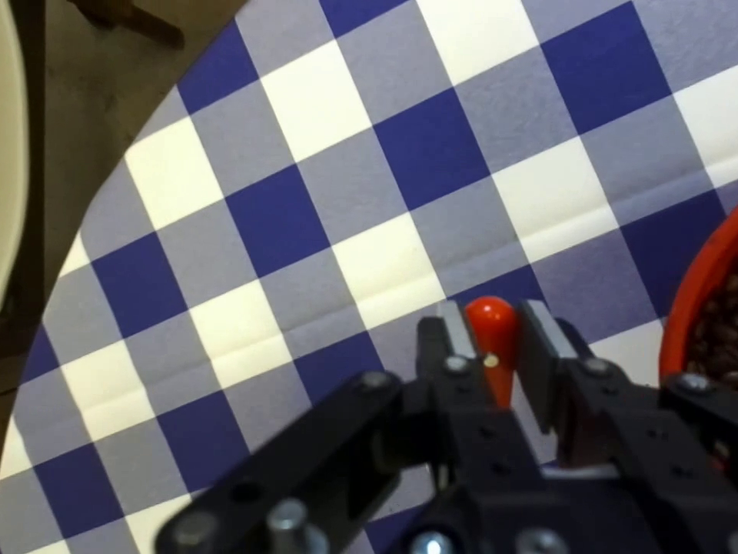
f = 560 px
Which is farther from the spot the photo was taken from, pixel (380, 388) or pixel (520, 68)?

That's pixel (520, 68).

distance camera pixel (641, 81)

Roughly 0.234 m from the viewpoint.

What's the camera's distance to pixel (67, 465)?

I'd say 0.306 m.

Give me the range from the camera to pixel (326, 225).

That's 0.267 m.

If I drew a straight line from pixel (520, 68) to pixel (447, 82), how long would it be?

0.032 m or so.

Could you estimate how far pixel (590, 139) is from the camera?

The depth is 0.240 m.

